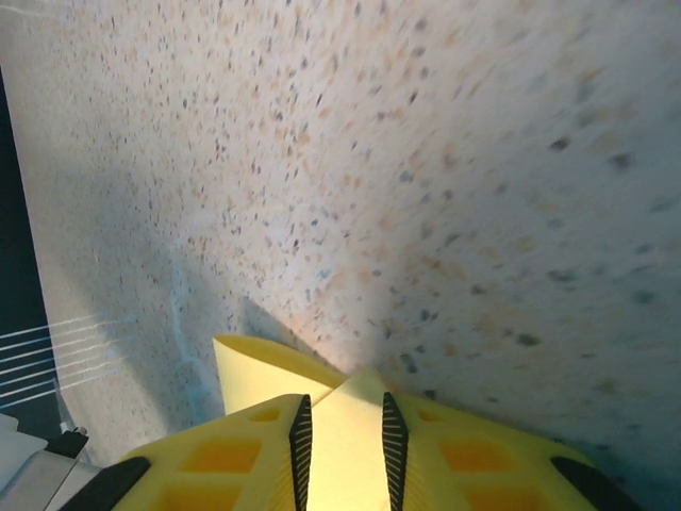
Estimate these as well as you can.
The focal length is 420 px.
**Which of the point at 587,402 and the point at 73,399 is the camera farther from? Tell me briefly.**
The point at 73,399 lies farther out.

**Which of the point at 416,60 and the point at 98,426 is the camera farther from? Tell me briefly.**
The point at 98,426 lies farther out.

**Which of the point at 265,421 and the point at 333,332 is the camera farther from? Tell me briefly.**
The point at 333,332 lies farther out.

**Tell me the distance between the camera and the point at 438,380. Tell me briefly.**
The point at 438,380 sits about 8.6 cm away.

